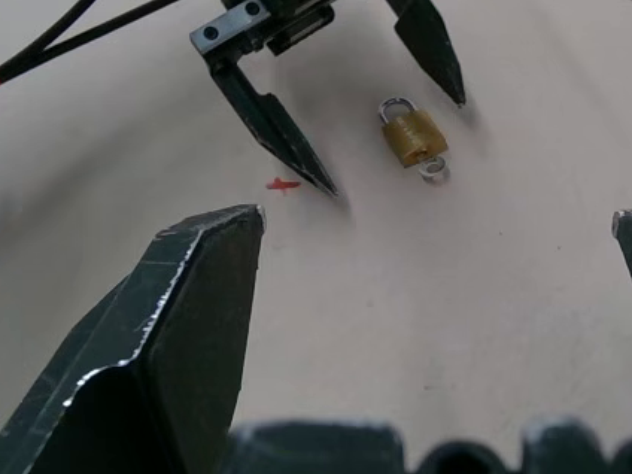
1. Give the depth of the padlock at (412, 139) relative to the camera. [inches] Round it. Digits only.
11
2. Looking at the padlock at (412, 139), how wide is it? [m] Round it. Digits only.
0.02
